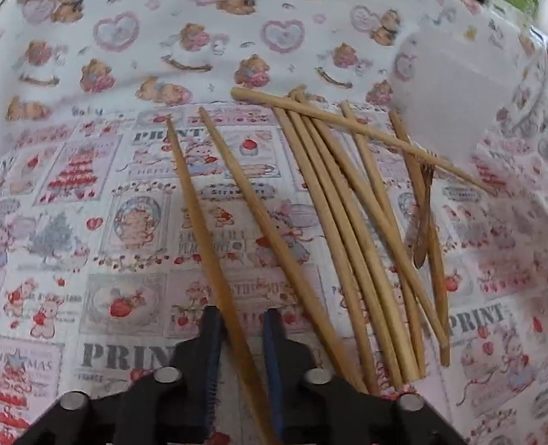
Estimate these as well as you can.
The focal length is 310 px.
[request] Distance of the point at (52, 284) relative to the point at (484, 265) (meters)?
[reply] Best guess: 0.256 meters.
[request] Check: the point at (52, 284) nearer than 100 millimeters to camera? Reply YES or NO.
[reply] NO.
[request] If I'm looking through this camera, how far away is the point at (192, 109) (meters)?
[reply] About 0.242 meters.
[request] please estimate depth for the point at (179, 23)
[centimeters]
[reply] The depth is 19.1 centimeters.
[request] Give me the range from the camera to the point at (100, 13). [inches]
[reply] That's 6.4 inches.
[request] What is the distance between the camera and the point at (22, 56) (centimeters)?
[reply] I'd say 15.8 centimeters.
